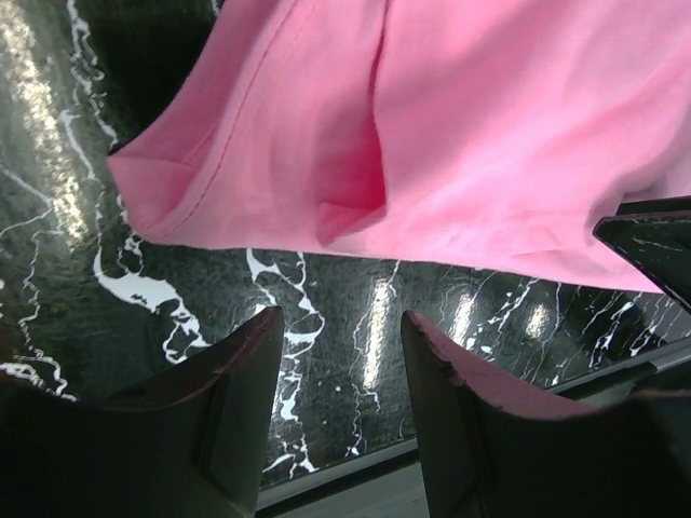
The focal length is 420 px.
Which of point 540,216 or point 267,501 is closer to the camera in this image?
point 540,216

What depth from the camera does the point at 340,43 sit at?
0.129 meters

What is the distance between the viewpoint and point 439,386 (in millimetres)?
90

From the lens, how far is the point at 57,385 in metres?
0.171

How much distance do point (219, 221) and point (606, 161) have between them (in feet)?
0.602

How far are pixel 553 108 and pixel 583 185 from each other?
7.7cm

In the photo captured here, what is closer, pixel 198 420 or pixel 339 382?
pixel 198 420

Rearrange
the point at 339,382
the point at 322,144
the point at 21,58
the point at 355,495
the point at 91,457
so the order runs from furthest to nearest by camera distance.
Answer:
the point at 355,495 > the point at 339,382 > the point at 322,144 > the point at 21,58 > the point at 91,457

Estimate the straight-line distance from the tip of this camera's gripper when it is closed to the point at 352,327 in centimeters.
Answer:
7.5

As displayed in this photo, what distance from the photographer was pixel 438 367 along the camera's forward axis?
9.2 cm

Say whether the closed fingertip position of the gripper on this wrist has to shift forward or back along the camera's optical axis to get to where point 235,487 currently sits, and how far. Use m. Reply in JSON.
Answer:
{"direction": "back", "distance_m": 0.062}

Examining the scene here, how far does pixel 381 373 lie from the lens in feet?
0.842

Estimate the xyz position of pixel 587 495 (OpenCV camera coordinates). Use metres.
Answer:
(0.024, 0.024, 0.042)

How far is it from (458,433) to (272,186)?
0.349 feet

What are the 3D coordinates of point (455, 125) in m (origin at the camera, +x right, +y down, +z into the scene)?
(0.037, -0.047, 0.142)

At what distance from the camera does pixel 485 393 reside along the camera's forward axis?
7.5cm

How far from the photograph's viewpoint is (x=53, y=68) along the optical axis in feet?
0.377

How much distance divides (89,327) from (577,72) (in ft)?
0.684

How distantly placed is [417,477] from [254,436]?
30.5cm

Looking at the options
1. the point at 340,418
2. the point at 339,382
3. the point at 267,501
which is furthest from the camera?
the point at 267,501

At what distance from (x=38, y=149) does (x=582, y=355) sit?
0.394 metres

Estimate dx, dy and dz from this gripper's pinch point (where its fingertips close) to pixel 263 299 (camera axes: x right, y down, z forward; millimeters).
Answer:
(-35, -3, 40)

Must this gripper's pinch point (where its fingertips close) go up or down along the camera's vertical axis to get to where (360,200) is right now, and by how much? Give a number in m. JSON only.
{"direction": "up", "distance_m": 0.044}

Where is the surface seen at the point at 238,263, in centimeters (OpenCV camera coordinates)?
(-4.5, 0.0, 17.3)

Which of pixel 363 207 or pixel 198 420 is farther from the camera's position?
pixel 363 207

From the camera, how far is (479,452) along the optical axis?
0.064 m

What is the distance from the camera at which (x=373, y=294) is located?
0.215 meters
